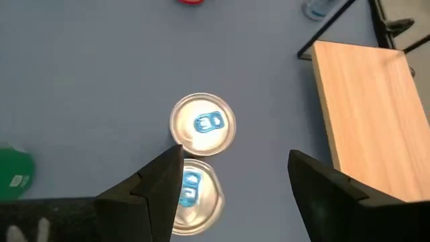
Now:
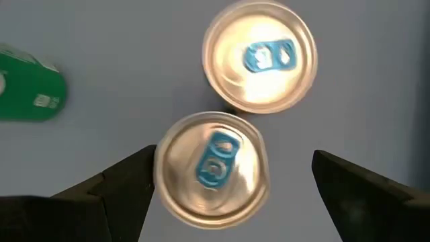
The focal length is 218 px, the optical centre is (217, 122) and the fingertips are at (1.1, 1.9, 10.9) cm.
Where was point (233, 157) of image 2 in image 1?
[198, 185]
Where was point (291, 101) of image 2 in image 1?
[224, 146]
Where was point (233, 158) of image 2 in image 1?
[198, 185]
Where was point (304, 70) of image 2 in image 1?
[229, 127]
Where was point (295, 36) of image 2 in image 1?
[221, 109]
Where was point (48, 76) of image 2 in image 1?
[20, 156]
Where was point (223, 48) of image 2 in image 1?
[181, 120]
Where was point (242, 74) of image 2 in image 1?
[194, 133]
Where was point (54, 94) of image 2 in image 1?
[26, 172]
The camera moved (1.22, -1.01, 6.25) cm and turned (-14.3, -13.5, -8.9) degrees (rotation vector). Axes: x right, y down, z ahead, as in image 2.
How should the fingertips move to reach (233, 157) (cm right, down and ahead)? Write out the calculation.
In image 1: (198, 185)
Lens distortion: small
Corrected for the turn = (198, 185) rotated by (14.3, 13.5, 8.9) degrees = (244, 129)
Disparity in y = 129 - 157 = -28 px
Pixels from centre = 129 - 122 = 7 px
Depth = (focal length * move down - pixels from centre * move ahead) / disparity = (218 * (-1.01) - 7 * 6.25) / (-28) = (-220.18 - 43.75) / (-28) = -263.93 / (-28) = 9.4 cm
Right of the camera = (x - centre x) * depth / focal length = (233 - 217) * 9.4 / 218 = 0.7 cm
Down from the camera = (y - centre y) * depth / focal length = (157 - 122) * 9.4 / 218 = 1.5 cm
Offset = (right, down, depth) - fingertips = (0.7, 1.5, 9.4) - (1.1, 1.9, 10.9) = (-0.4, -0.4, -1.5) cm
Between the fingers? yes
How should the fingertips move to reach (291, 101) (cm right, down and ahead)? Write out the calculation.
In image 1: (224, 146)
Lens distortion: small, but there's too little parallax to triangulate reliably
Depth: about 9.4 cm
Right of the camera = (x - centre x) * depth / focal length = (291 - 217) * 9.4 / 218 = 3.2 cm
Down from the camera = (y - centre y) * depth / focal length = (101 - 122) * 9.4 / 218 = -0.9 cm
Offset = (right, down, depth) - fingertips = (3.2, -0.9, 9.4) - (1.1, 1.9, 10.9) = (2.1, -2.8, -1.5) cm
Between the fingers? no
